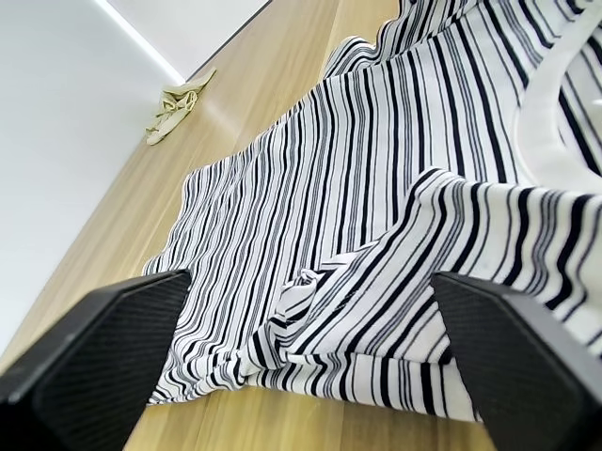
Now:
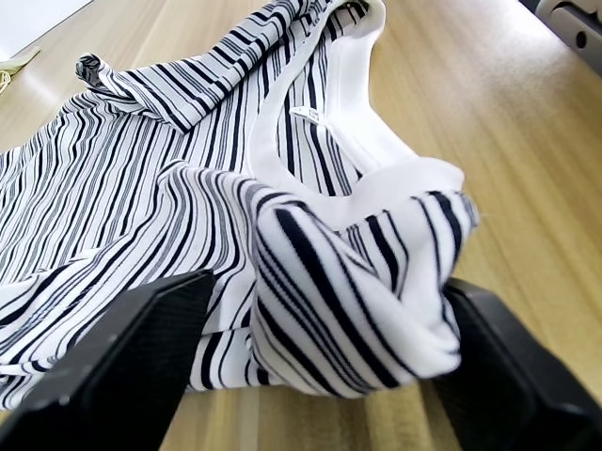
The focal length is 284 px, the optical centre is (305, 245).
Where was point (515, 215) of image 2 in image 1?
out of view
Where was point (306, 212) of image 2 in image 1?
moved
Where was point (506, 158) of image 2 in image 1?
out of view
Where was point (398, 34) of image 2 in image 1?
out of view
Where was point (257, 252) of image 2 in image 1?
moved
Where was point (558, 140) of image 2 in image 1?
out of view
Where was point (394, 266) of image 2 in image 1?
out of view
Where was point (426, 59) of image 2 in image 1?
out of view
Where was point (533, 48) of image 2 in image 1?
out of view
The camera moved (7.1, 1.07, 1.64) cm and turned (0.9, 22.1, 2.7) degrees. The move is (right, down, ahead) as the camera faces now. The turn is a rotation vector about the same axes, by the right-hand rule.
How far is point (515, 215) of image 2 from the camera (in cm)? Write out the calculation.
Same point in image 1: out of view, so can't triangulate
Depth by eye ≈ 9.5 cm
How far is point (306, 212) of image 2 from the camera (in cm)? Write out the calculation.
Same point in image 1: it moved, so can't triangulate
Depth by eye ≈ 6.2 cm
